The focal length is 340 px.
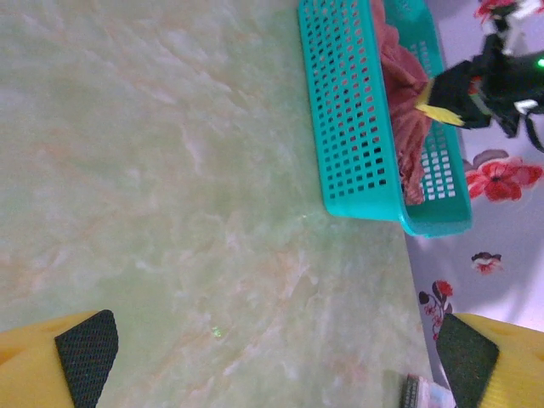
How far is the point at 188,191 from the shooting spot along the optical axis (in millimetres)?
262

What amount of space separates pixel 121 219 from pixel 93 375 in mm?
151

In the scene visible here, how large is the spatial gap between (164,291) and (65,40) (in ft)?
0.585

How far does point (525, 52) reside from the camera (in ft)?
1.200

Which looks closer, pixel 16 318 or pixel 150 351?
pixel 16 318

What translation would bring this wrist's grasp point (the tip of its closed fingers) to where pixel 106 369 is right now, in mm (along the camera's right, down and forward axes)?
(-46, 15, -5)

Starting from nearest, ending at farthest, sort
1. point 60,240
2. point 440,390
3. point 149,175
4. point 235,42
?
point 60,240 < point 149,175 < point 235,42 < point 440,390

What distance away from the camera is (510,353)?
2.65 inches

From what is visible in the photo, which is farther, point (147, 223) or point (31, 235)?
point (147, 223)

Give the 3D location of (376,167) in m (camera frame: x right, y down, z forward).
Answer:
(0.100, -0.035, 0.321)

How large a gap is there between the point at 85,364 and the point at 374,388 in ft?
1.355

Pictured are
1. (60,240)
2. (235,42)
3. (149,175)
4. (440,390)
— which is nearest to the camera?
(60,240)

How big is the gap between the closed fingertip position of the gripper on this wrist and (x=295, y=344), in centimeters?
24.7

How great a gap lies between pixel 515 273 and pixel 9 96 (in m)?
0.649

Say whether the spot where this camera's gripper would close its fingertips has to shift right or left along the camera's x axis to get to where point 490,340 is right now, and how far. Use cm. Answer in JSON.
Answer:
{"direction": "right", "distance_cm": 4.7}

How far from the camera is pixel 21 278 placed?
0.176m

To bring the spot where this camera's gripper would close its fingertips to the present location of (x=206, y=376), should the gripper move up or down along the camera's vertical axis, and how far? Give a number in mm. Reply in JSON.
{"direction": "down", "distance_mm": 97}

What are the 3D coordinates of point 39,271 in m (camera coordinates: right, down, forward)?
(-0.128, 0.037, 0.182)

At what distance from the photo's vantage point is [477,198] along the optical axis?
1.801 ft

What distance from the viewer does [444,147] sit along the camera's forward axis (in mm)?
498

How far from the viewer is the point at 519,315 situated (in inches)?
20.42

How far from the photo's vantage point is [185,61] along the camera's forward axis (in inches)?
11.14

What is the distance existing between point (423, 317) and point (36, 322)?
61.7cm

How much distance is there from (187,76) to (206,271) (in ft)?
0.537

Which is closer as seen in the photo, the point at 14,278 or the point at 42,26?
the point at 14,278

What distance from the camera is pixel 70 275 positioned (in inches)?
7.59

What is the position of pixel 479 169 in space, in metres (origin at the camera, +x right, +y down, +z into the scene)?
(0.342, -0.056, 0.545)
